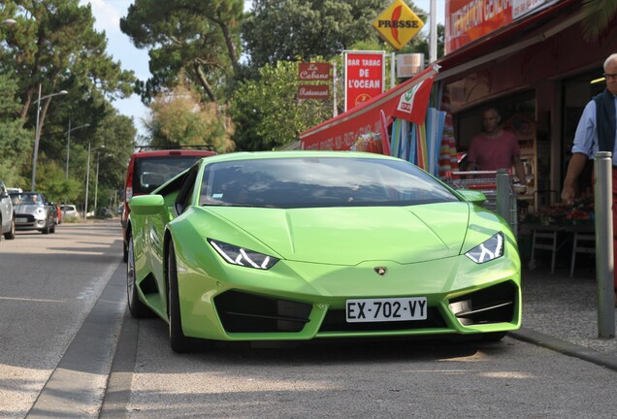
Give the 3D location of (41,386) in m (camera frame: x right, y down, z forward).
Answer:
(-1.33, 0.88, 5.22)

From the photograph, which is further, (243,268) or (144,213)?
(144,213)

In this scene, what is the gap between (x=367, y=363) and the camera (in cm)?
563

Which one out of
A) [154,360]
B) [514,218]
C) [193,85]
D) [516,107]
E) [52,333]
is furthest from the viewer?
[193,85]

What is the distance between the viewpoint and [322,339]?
5566 millimetres

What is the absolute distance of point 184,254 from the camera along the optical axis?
586 centimetres

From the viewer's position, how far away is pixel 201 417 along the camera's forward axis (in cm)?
431

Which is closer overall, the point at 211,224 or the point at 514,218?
the point at 211,224

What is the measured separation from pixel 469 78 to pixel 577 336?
32.9ft

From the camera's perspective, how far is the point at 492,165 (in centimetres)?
1204

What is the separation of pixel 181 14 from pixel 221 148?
890cm

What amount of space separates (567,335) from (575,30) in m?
7.15

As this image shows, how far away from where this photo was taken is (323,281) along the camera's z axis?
18.1 feet

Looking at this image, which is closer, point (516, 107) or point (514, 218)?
point (514, 218)

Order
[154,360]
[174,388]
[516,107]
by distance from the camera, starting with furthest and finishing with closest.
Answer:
[516,107]
[154,360]
[174,388]

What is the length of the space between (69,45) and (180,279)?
61671mm

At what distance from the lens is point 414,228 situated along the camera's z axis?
597 centimetres

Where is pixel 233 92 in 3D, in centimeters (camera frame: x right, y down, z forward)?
(-404, -628, 5644)

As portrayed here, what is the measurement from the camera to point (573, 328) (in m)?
7.13

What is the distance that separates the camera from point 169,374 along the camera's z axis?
5.41 metres

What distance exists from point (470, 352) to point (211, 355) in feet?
4.83

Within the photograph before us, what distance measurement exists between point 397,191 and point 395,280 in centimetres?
128

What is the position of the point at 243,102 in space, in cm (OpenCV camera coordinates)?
(-324, -531, 5206)
